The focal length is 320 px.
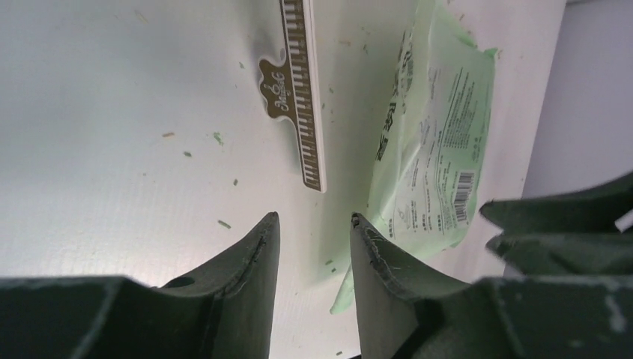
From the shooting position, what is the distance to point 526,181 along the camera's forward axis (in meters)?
0.739

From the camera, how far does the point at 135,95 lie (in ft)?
0.564

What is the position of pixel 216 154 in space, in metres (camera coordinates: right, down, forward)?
(-0.065, -0.016, 0.208)

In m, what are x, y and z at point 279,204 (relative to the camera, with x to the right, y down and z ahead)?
(-0.029, 0.020, 0.249)

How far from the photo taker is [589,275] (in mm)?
195

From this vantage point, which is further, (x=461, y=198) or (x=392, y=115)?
(x=461, y=198)

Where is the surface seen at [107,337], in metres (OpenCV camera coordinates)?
(-0.021, 0.016, 0.032)

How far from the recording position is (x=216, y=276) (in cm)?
7.7

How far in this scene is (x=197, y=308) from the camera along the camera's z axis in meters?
0.046

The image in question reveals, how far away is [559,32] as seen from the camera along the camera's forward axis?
2.439 feet

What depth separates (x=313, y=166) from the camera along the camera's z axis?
0.230 m

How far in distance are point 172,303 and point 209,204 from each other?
174mm

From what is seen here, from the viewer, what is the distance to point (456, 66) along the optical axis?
1.103 ft

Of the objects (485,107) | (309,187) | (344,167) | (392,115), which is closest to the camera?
(309,187)

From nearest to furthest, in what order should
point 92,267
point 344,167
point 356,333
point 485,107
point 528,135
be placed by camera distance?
point 92,267 → point 344,167 → point 356,333 → point 485,107 → point 528,135

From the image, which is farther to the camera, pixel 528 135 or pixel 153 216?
pixel 528 135

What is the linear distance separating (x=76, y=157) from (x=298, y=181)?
14.5cm

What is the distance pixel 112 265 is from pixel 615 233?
33.8 centimetres

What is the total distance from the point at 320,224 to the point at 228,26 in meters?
0.168

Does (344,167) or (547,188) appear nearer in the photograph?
(344,167)

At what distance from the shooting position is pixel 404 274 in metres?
0.077

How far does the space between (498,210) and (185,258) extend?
0.237m

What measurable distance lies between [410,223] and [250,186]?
0.188 meters
